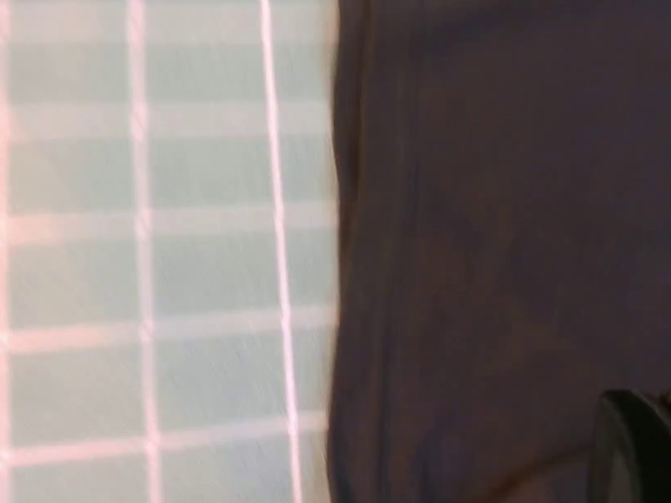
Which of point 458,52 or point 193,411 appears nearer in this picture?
point 193,411

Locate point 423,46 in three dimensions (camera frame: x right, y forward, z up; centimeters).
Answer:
(3.5, 29.8, 8.2)

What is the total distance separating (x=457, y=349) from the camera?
0.28 meters

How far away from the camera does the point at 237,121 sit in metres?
0.29

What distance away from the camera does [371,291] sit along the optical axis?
28.2 centimetres

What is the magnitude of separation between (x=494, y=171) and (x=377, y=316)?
0.08 metres

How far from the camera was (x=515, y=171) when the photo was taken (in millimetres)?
295

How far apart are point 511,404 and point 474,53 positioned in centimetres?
14.1

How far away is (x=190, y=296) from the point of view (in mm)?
270

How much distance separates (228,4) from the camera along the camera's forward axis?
297 mm

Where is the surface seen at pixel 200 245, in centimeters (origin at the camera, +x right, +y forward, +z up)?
(-5.0, 27.6, 0.2)

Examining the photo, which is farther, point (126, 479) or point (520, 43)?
point (520, 43)

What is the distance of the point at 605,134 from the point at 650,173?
2.4cm

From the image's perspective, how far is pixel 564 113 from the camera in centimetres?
30.0

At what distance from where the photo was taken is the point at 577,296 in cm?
28.6

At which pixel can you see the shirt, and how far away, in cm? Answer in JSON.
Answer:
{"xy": [580, 201], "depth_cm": 29.3}

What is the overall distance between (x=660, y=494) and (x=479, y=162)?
21.9cm
